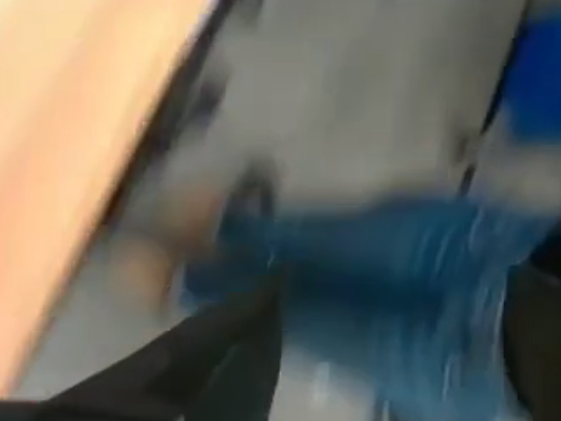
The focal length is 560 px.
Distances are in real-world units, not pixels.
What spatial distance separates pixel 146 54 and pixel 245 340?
219 mm

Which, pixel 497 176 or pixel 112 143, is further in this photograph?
pixel 497 176

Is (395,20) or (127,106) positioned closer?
(127,106)

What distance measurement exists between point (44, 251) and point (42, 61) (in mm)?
80

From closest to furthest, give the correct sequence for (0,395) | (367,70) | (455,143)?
(0,395) < (367,70) < (455,143)

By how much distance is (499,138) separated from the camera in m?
2.462

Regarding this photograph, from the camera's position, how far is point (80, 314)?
1284 millimetres

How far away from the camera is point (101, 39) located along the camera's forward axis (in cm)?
25.6

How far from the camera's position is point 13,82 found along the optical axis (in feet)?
0.774

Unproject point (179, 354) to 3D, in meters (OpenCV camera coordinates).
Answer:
(-0.012, 0.018, 0.072)

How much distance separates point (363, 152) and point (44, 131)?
5.509 feet

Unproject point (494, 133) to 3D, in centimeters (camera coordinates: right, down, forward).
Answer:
(98.9, -35.7, 249.5)

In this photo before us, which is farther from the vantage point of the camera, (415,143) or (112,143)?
(415,143)

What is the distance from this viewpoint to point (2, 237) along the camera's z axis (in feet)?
0.790

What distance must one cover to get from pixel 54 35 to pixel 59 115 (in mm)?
33

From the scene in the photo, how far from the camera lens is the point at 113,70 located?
26.1 centimetres

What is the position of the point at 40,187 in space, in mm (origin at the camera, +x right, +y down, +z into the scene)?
(-100, -10, 248)

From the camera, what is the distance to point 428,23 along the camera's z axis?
2.059 meters

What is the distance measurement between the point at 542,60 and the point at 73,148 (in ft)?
8.972

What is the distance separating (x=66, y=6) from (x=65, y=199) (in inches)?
3.23

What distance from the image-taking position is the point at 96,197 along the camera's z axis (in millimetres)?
263

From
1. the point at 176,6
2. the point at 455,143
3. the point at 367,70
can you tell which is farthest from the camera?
the point at 455,143

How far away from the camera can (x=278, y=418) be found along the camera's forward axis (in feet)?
5.513
